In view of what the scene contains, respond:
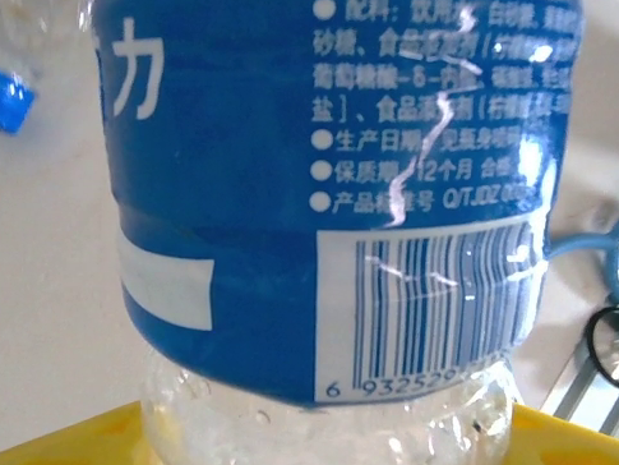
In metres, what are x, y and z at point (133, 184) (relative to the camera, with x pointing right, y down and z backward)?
(-0.021, -0.006, -0.061)

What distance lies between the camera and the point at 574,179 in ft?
0.926

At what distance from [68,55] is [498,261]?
21.6 cm

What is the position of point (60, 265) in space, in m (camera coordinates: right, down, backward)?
(-0.103, 0.014, -0.207)

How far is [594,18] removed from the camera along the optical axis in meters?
0.298

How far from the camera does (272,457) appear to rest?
0.197 ft

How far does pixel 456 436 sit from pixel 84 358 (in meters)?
0.184

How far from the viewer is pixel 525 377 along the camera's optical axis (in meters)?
0.261

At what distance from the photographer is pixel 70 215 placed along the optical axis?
210 mm

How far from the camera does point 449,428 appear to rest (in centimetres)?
6.2

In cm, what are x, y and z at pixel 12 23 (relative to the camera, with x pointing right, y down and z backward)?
(-10.2, -7.2, -17.1)

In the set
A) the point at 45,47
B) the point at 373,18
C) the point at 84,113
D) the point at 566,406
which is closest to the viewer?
the point at 373,18

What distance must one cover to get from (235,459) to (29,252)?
0.178 meters

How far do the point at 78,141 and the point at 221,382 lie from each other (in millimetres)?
186

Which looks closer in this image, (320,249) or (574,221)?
(320,249)

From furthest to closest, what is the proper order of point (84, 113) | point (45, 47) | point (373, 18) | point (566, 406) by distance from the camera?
1. point (566, 406)
2. point (84, 113)
3. point (45, 47)
4. point (373, 18)

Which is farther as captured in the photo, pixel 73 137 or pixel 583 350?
pixel 583 350

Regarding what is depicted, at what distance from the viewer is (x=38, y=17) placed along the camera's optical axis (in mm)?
174

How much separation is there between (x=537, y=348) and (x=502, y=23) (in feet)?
0.817

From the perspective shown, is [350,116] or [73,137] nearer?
[350,116]

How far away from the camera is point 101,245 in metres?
0.212

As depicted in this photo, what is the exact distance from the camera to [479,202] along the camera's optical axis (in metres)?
0.055

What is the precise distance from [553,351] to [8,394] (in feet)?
0.855
